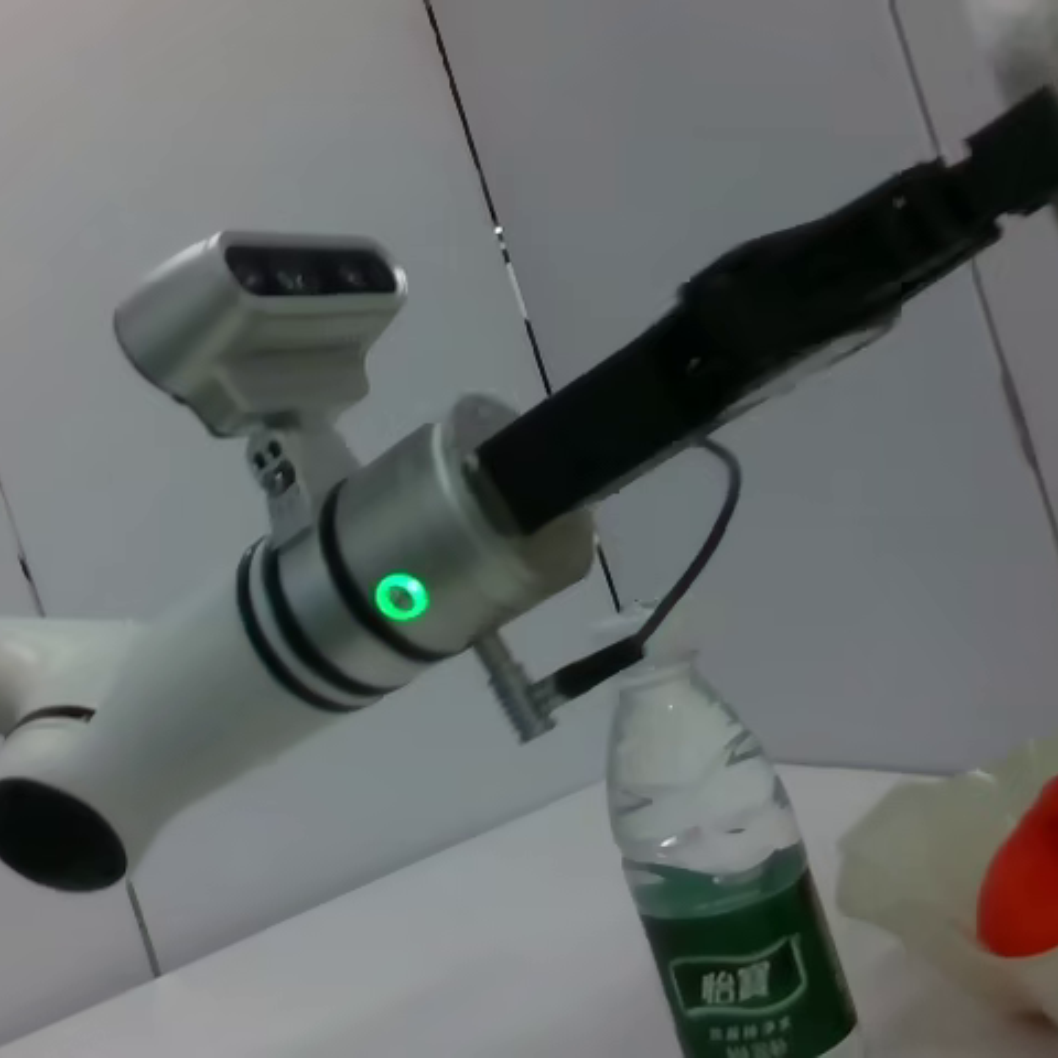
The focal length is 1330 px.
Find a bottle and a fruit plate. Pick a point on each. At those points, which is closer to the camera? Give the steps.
Bottle: at (728, 895), depth ≈ 42.7 cm
Fruit plate: at (940, 849), depth ≈ 54.3 cm
Compare the depths: 42.7 < 54.3
Closer: bottle
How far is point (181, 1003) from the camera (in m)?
0.790
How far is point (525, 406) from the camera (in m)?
1.010
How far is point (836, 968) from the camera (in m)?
0.440
